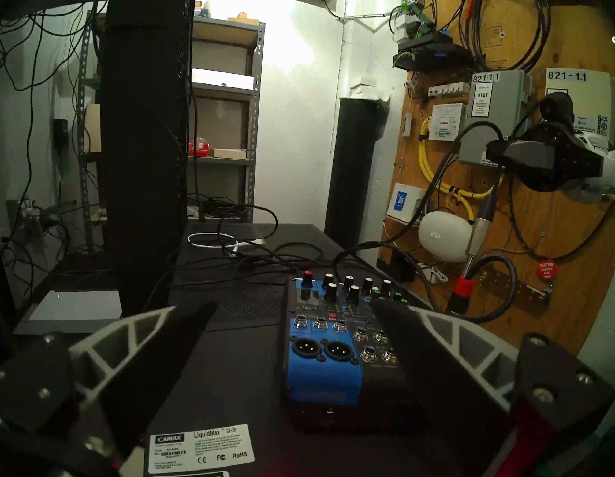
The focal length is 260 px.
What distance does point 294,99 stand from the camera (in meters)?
1.728

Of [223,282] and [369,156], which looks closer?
[223,282]

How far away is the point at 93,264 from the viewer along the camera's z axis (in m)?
1.001

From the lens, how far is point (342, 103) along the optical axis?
5.647 feet

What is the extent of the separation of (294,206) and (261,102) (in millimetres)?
761

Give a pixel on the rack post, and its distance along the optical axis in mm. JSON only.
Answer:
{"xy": [147, 147], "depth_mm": 440}

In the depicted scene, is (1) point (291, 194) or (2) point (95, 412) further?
(1) point (291, 194)

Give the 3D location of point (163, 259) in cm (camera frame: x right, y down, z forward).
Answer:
(-30.0, 4.4, 51.8)

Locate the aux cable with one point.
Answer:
[476, 231]

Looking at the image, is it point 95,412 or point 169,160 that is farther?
point 169,160

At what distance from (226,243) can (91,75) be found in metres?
1.394

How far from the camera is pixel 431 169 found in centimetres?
134.5

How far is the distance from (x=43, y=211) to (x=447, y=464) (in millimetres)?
1697

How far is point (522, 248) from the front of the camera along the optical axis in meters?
0.945

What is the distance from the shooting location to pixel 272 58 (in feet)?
5.190

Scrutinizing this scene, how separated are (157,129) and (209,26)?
1229 mm

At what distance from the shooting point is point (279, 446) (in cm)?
16.5

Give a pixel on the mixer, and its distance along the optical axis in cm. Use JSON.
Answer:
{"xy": [328, 363], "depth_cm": 17.9}

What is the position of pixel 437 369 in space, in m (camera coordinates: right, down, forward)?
(0.038, 0.038, 0.073)

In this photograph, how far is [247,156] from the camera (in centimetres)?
151.1
